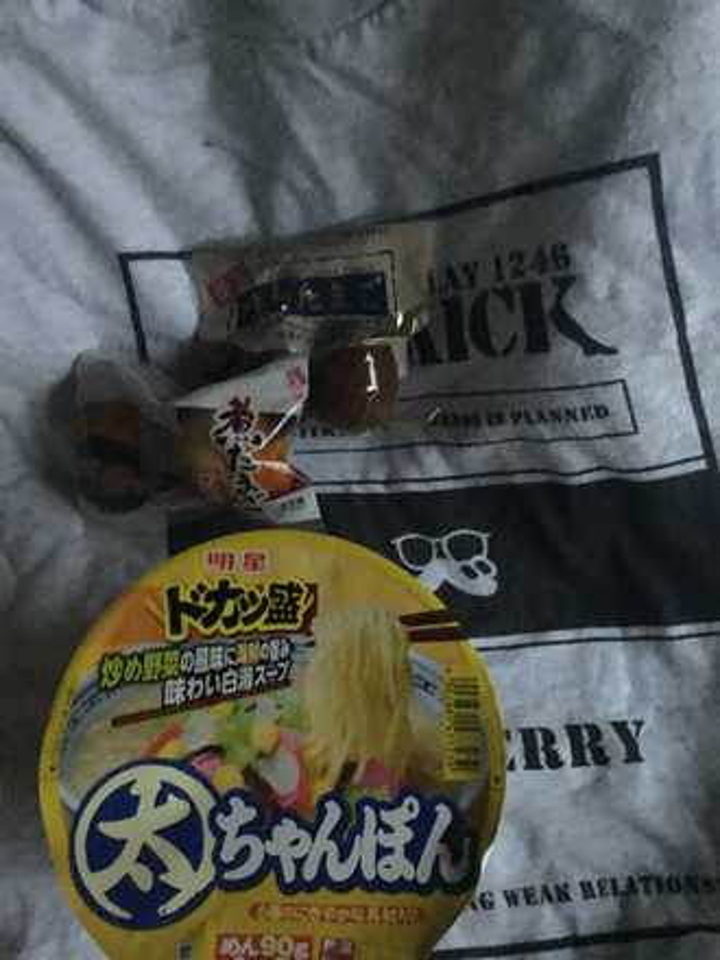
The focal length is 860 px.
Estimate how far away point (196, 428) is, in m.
0.334
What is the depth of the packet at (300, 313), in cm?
37.2
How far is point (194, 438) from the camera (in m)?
0.334
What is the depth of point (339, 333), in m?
0.357
